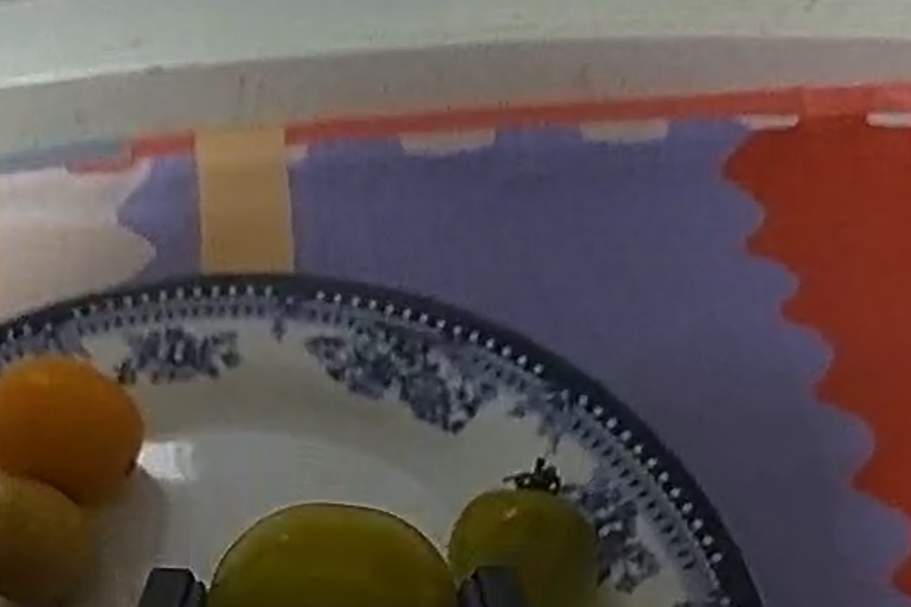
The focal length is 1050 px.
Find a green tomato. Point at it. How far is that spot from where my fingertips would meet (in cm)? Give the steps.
Where the fingertips would meet: pixel (339, 605), depth ~ 12.9 cm
Green tomato: pixel (528, 529), depth ~ 18.5 cm
Ahead = object depth - fingertip depth = 18.5 - 12.9 = 5.6 cm
Right of the fingertips ~ 3.5 cm
Down from the fingertips ~ 0.2 cm
Distance = sqrt(ahead**2 + right**2 + down**2) = sqrt(5.6**2 + 3.5**2 + 0.2**2) = 6.6 cm
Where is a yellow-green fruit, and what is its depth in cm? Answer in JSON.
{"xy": [329, 606], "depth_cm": 11.2}
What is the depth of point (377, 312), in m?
0.25
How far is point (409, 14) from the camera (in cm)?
28.4
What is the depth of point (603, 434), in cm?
21.5
